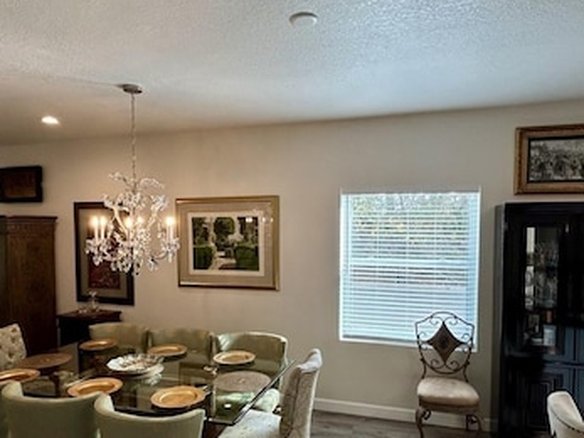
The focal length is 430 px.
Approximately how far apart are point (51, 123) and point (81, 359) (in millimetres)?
2345

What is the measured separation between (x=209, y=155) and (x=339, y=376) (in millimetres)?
2595

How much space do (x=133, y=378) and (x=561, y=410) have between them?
247cm

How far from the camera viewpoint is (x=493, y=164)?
3.78m

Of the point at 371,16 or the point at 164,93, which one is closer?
the point at 371,16

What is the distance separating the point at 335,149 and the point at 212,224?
1483mm

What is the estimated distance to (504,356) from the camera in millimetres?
3340

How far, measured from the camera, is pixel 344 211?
4190mm

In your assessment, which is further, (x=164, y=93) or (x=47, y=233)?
(x=47, y=233)

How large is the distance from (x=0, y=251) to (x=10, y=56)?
263 cm

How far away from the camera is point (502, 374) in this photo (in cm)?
334

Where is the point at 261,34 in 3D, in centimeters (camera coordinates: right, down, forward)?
(-16, -94, 231)

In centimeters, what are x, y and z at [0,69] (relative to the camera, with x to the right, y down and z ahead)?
(-188, -95, 282)

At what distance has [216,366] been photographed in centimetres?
304

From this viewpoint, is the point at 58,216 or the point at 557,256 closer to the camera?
the point at 557,256

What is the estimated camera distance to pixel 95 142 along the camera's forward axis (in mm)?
4927

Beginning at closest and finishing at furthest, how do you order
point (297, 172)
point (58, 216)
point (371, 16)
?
point (371, 16)
point (297, 172)
point (58, 216)

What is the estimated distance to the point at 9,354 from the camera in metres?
3.54

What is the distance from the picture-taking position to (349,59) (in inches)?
105

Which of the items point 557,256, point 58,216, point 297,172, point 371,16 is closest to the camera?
point 371,16

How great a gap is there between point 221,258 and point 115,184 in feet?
5.03

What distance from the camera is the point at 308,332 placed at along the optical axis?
13.8 feet

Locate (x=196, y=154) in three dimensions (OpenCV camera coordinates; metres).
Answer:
(-1.02, -0.66, 4.59)
